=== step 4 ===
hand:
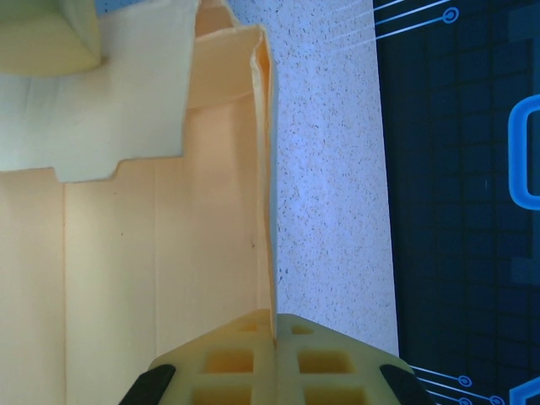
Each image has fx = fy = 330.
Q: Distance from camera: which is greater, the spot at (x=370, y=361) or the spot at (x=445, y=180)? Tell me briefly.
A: The spot at (x=445, y=180) is more distant.
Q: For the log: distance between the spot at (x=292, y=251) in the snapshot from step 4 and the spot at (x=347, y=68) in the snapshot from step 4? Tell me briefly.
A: ~8.6in
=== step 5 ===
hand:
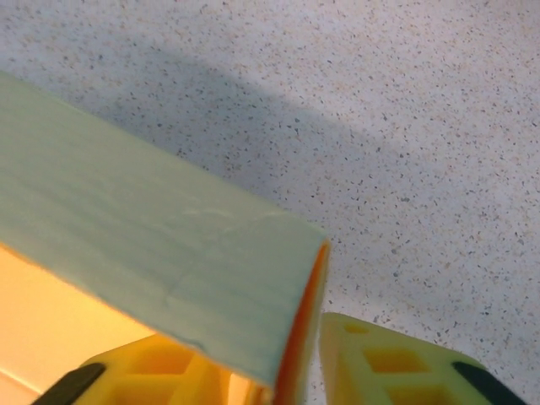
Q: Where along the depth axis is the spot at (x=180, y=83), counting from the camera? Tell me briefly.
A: It's roughly 10.7in from the lens.
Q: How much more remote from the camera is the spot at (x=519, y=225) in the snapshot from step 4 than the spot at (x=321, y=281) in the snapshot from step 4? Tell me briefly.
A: The spot at (x=519, y=225) in the snapshot from step 4 is 3.2in farther back.
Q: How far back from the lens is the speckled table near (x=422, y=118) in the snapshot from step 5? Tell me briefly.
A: About 11.4in from the camera.
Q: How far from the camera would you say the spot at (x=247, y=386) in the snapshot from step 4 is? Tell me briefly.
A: 2.3in or so.
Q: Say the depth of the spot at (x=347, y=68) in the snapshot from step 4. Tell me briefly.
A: That's 14.4in.
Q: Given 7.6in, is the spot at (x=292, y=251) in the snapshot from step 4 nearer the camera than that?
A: No
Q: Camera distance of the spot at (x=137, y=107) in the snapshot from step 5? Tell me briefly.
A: The depth is 10.3in.
